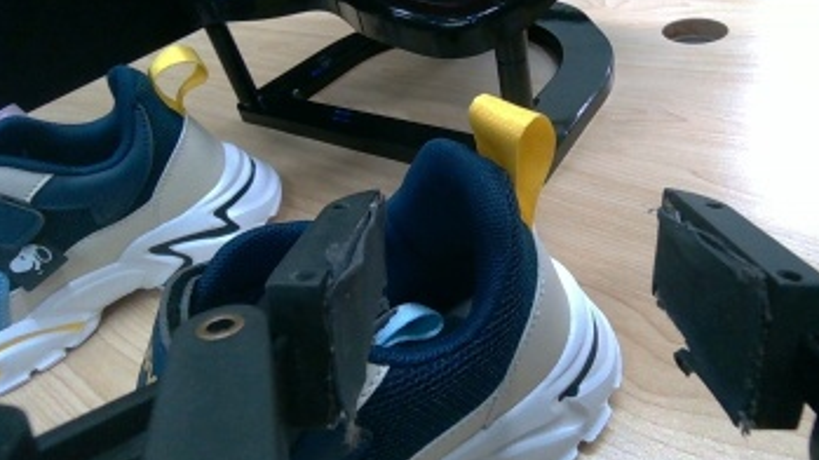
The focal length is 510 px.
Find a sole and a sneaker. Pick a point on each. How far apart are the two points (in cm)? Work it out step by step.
Sole: pixel (24, 350), depth ≈ 23.5 cm
Sneaker: pixel (120, 193), depth ≈ 23.5 cm
Gap across the image ≈ 8.6 cm
Depth gap = 23.5 - 23.5 = 0.0 cm
Distance = √(gap across the image² + depth gap²) = √(8.6² + 0.0²) = 8.6 cm
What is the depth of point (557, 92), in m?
0.346
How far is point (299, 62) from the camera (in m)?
0.489
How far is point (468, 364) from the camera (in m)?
0.128
